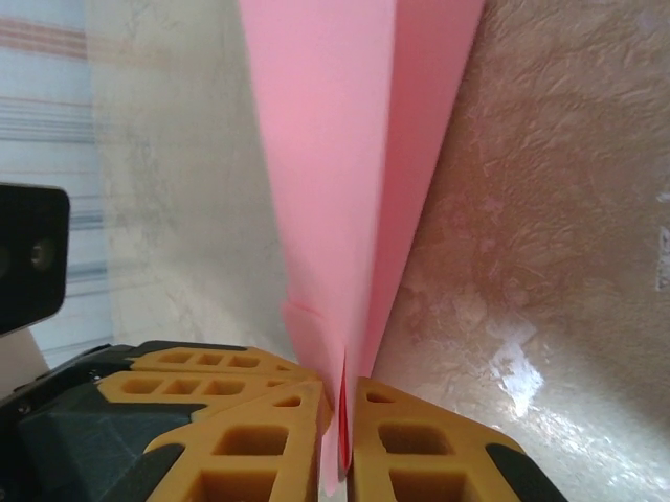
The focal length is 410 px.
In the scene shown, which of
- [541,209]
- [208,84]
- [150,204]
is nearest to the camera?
[541,209]

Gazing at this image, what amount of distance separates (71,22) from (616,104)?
0.60 m

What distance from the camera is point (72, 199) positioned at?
0.54 metres

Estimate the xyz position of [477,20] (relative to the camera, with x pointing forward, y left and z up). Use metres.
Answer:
(0.102, -0.036, 0.057)

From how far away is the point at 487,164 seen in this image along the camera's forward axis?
0.11 meters

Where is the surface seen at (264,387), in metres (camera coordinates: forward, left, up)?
(0.119, 0.020, -0.040)

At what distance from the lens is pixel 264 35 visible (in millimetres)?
178

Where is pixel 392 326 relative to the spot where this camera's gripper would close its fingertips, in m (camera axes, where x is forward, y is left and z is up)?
(0.046, -0.020, 0.007)

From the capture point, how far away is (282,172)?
17.7 cm

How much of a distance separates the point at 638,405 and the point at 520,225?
45mm

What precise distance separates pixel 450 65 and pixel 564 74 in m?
0.03

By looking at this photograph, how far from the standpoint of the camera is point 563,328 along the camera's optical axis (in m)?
0.10

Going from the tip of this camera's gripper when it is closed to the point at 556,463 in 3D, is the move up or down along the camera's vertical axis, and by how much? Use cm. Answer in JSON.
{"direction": "down", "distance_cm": 1.9}

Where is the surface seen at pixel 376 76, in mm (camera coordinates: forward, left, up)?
(126, -13, 53)

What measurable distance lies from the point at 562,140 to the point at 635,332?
43 millimetres

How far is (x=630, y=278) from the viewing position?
84mm

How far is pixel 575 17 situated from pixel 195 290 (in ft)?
0.85

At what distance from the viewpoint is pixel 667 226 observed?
0.258ft

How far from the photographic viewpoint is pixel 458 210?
4.51 inches

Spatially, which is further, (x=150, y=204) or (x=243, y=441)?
(x=150, y=204)

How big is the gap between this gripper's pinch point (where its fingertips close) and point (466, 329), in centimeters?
4.5

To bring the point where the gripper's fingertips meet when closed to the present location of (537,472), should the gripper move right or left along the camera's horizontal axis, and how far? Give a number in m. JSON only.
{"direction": "right", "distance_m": 0.028}

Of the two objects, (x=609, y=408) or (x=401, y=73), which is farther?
(x=401, y=73)

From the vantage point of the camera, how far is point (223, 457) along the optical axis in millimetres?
60

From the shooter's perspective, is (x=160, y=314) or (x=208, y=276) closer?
(x=208, y=276)

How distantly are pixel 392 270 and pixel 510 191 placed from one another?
0.04 m

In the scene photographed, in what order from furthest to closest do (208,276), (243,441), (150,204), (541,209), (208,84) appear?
(150,204), (208,276), (208,84), (541,209), (243,441)
